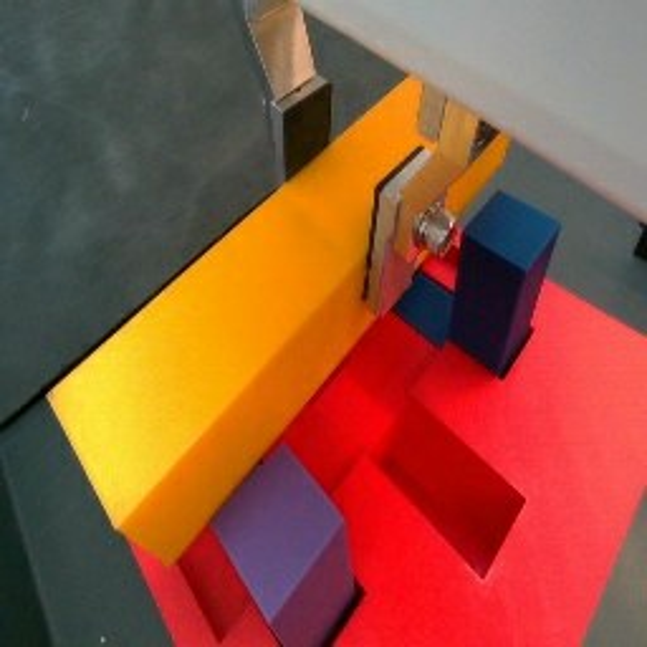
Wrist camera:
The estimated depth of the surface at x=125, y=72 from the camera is 33.5 centimetres.
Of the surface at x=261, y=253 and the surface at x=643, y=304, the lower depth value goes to the surface at x=261, y=253.
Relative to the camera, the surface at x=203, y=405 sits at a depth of 10.0 centimetres.
